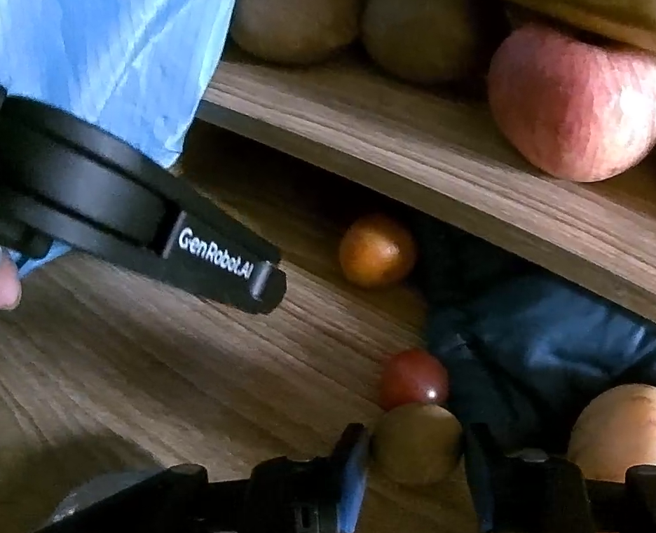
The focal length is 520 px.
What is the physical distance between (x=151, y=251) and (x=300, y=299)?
0.454 ft

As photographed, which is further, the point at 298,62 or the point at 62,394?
the point at 298,62

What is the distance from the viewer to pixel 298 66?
230mm

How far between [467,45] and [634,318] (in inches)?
4.78

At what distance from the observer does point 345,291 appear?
22.6 centimetres

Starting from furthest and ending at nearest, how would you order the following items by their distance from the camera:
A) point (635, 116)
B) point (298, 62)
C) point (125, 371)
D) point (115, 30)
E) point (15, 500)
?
point (298, 62)
point (125, 371)
point (115, 30)
point (15, 500)
point (635, 116)

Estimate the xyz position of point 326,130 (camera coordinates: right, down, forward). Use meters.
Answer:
(-0.002, -0.052, 0.196)

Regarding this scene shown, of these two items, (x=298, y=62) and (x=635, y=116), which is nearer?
(x=635, y=116)

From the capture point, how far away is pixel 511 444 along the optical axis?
0.557ft

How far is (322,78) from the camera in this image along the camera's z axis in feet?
0.729

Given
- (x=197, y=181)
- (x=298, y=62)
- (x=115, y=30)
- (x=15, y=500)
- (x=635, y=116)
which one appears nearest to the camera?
(x=635, y=116)

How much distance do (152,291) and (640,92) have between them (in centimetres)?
21.0

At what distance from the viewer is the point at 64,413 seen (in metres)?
0.188

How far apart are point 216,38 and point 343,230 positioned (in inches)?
4.21

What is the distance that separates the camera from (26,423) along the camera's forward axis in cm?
18.4

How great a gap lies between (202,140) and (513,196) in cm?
18.4

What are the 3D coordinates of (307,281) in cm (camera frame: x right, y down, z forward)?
(-0.9, 0.7, 23.1)

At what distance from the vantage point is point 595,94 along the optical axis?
0.138 metres

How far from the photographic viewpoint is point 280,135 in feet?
0.664

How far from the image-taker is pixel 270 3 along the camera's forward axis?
21.2cm

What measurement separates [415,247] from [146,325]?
0.120 meters

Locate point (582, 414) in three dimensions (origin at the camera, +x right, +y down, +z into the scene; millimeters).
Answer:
(82, 48, 152)

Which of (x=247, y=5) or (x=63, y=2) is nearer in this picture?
(x=63, y=2)
